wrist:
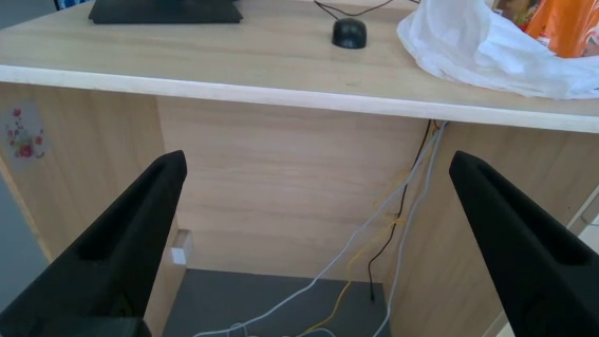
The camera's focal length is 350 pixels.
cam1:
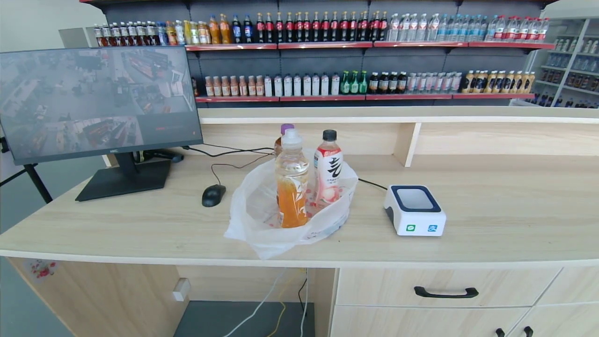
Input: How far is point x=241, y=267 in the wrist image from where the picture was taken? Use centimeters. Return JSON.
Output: {"value_cm": 125}
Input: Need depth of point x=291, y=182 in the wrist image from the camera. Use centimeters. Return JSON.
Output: {"value_cm": 100}
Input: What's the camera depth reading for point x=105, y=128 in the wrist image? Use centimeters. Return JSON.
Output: {"value_cm": 66}
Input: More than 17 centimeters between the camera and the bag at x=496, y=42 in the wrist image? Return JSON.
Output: {"value": true}
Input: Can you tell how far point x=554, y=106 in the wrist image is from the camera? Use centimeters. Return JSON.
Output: {"value_cm": 38}
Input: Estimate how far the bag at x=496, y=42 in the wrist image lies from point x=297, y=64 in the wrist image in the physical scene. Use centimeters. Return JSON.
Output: {"value_cm": 21}
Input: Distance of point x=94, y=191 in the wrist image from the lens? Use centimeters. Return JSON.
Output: {"value_cm": 67}
